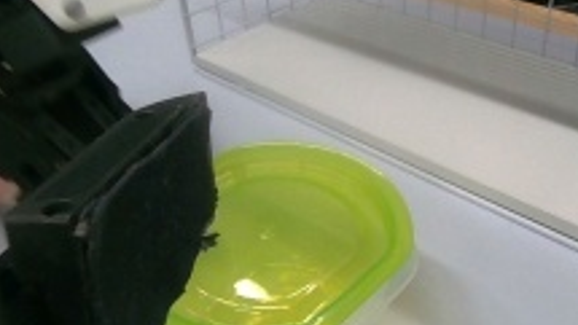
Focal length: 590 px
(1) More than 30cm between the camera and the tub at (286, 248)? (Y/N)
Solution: N
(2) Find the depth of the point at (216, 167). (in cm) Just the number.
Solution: 25.8
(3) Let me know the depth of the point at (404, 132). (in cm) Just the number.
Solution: 34.6
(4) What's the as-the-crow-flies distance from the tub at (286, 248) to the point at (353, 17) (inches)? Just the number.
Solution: 12.0
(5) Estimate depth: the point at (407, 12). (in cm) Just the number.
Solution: 49.9
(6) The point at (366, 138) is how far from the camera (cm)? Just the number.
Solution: 35.3
